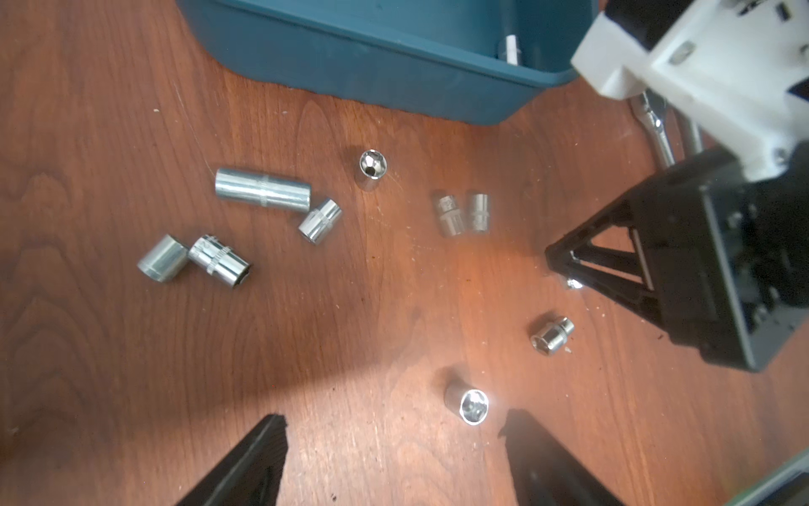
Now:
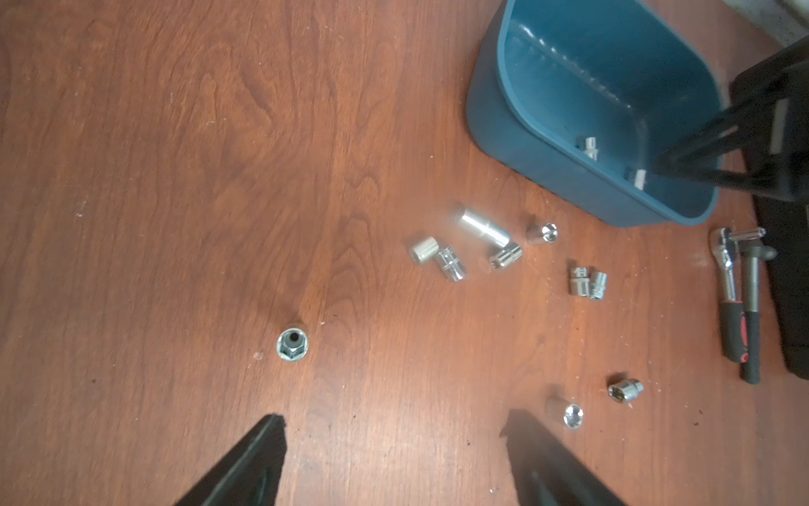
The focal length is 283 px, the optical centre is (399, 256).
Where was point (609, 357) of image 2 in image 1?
[524, 299]
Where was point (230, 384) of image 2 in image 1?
out of view
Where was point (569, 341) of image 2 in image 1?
[459, 300]
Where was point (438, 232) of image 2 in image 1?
[204, 221]
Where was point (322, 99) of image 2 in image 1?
out of view
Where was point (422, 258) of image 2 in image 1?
[160, 272]
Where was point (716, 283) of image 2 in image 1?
[649, 154]
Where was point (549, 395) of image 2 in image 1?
[446, 382]
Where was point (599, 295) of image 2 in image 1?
[482, 225]
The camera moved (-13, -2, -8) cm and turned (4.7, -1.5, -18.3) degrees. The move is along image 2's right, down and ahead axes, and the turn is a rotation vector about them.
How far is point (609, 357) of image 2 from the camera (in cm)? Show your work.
Same point in image 1: (524, 299)
Lens distortion: small
Corrected for the turn = (524, 299) rotated by (-4.7, 1.5, 18.3) degrees = (511, 363)
Disparity in x = 511 − 609 = -98 px
Pixels from centre = 511 − 399 = 112 px
Depth = (focal length × move right − pixels from centre × move ahead) ÷ disparity = (283 × (-13) − 112 × (-8)) ÷ (-98) = (-3679 − (-896)) ÷ (-98) = -2783 ÷ (-98) = 28.4 cm
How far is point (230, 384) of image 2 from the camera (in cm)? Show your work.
Same point in image 1: out of view, so can't triangulate
Estimated depth ≈ 18.8 cm
